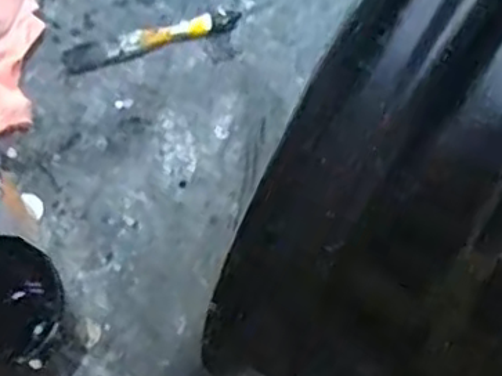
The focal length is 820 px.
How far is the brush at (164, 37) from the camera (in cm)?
81.1
